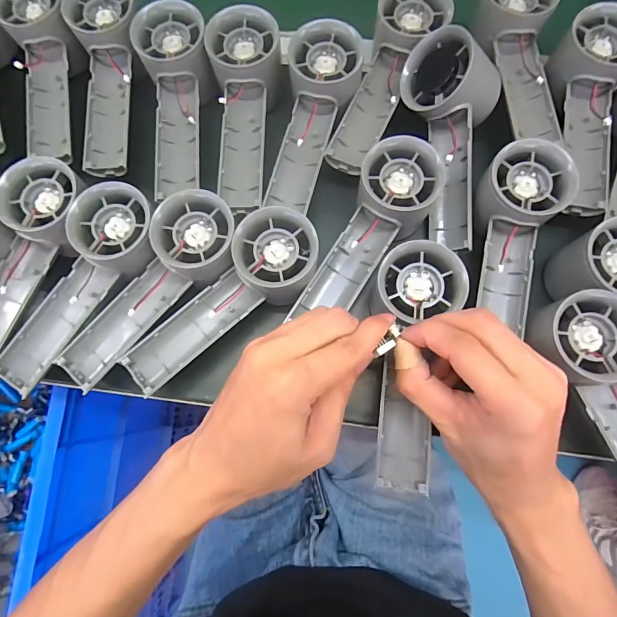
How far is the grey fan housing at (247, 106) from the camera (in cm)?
31.0
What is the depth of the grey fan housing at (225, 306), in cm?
27.6
